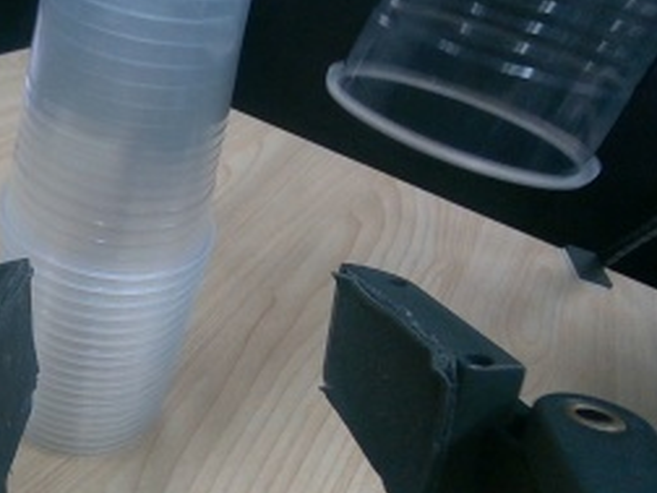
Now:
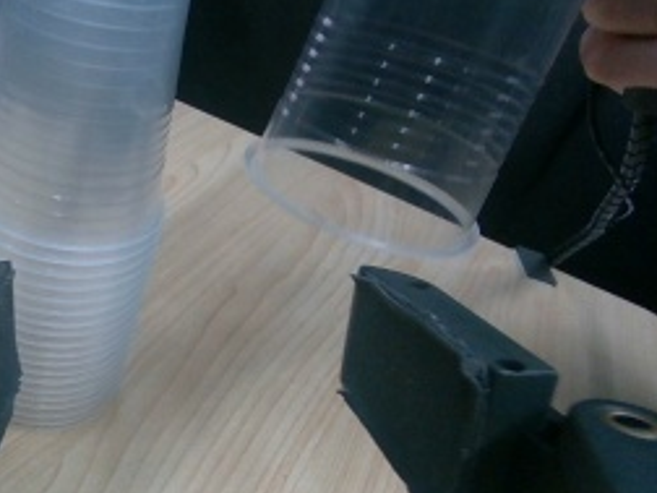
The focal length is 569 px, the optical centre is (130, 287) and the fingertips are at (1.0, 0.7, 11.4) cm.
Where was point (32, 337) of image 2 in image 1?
[72, 365]
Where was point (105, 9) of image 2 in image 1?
[157, 23]
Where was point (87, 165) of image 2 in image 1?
[132, 189]
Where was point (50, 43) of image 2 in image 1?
[97, 60]
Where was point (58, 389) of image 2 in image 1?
[99, 418]
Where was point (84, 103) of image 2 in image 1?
[130, 124]
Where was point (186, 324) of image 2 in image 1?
[227, 338]
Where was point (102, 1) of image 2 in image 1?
[154, 14]
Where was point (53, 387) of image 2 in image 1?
[94, 416]
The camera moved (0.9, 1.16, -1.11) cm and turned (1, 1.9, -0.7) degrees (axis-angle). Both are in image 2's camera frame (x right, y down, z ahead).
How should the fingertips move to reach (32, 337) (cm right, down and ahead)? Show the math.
Same point in image 1: (72, 365)
Lens distortion: small
With the camera's turn undone = (72, 365) rotated by (-1, -1.9, 0.7) degrees = (52, 375)
Disparity in y = 375 - 337 = 38 px
Pixels from centre = 375 - 287 = 88 px
Depth = (focal length * move down - pixels from centre * move ahead) / disparity = (569 * 1.16 - 88 * (-1.11)) / 38 = (660.04 - (-97.68)) / 38 = 757.72 / 38 = 19.9 cm
Right of the camera = (x - centre x) * depth / focal length = (32 - 130) * 19.9 / 569 = -3.4 cm
Down from the camera = (y - centre y) * depth / focal length = (337 - 287) * 19.9 / 569 = 1.7 cm
Offset = (right, down, depth) - fingertips = (-3.4, 1.7, 19.9) - (1.0, 0.7, 11.4) = (-4.4, 1.0, 8.5) cm
Between the fingers? no
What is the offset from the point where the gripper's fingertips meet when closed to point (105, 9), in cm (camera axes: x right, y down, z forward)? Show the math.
Same point in image 1: (157, 23)
Lens distortion: small
With the camera's turn undone = (157, 23) rotated by (-1, -1.9, 0.7) degrees = (141, 35)
Disparity in x = 141 - 105 = 36 px
Pixels from centre = 141 - 130 = 11 px
Depth = (focal length * move right - pixels from centre * move ahead) / disparity = (569 * 0.9 - 11 * (-1.11)) / 36 = (512.1 - (-12.21)) / 36 = 524.31 / 36 = 14.6 cm
Right of the camera = (x - centre x) * depth / focal length = (105 - 130) * 14.6 / 569 = -0.6 cm
Down from the camera = (y - centre y) * depth / focal length = (9 - 287) * 14.6 / 569 = -7.1 cm
Offset = (right, down, depth) - fingertips = (-0.6, -7.1, 14.6) - (1.0, 0.7, 11.4) = (-1.6, -7.8, 3.2) cm
Between the fingers? no
